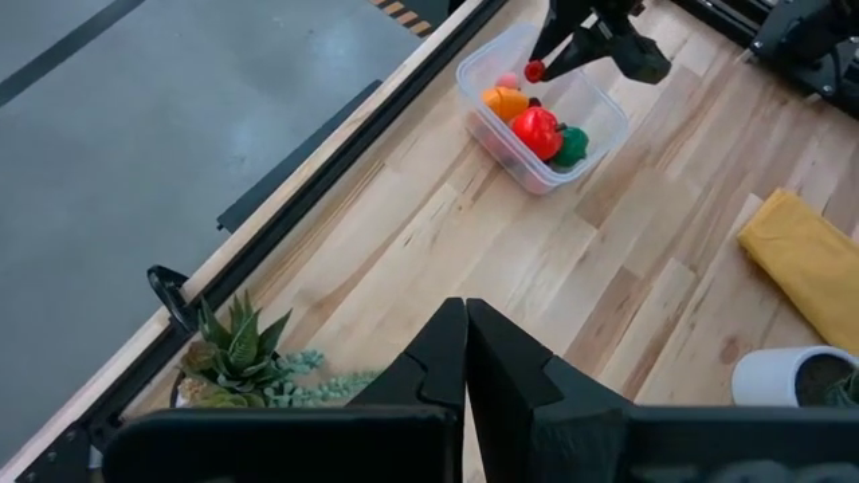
How broad is the produce seen at (534,126)? Tell me briefly.
Answer:
Just about 5.7 cm.
Estimate the camera's range to the produce seen at (534,126). Tell me briefly.
Answer:
Roughly 46.8 cm from the viewpoint.
What's the as-the-crow-flies distance from the small leafy potted plant seen at (236,374) to the produce seen at (534,126)? Tell me briefly.
Answer:
About 37.5 cm.
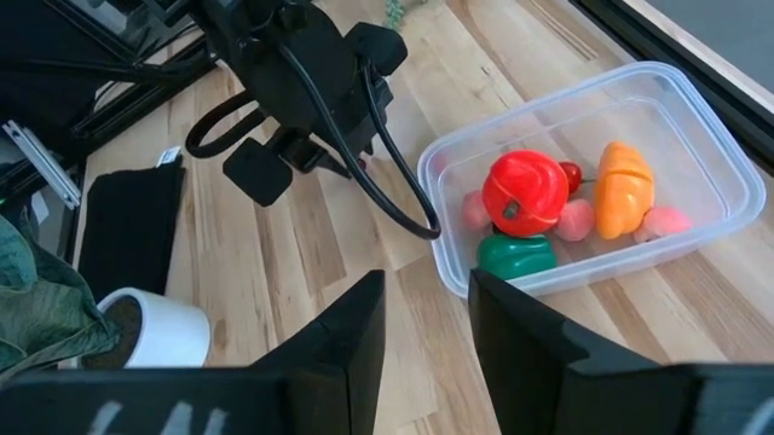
How broad is the red tomato seen at (525,185)? Tell me briefly.
Answer:
Just about 5.3 cm.
Estimate the camera's range to the red tomato seen at (525,185). Tell me briefly.
Answer:
Roughly 26.1 cm from the viewpoint.
What's the as-the-crow-flies distance from the red tomato seen at (525,185) to the white pot seen at (173,340)? Tell me briefly.
Answer:
About 34.3 cm.
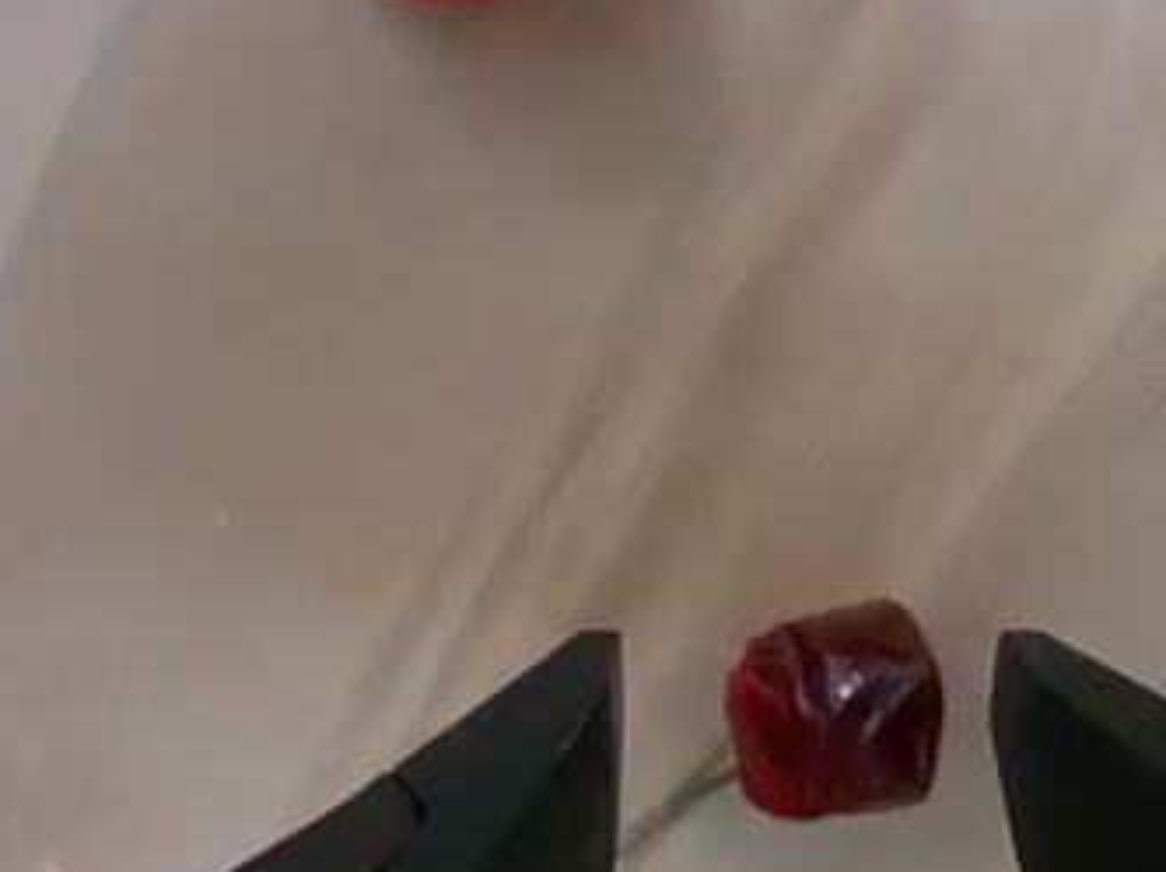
How broad is the small dark red toy fruit seen at (831,688)? Tell me briefly.
Answer:
Just about 2.0 cm.
Estimate the camera's range to the small dark red toy fruit seen at (831,688). Tell me briefly.
Answer:
Roughly 10.6 cm from the viewpoint.
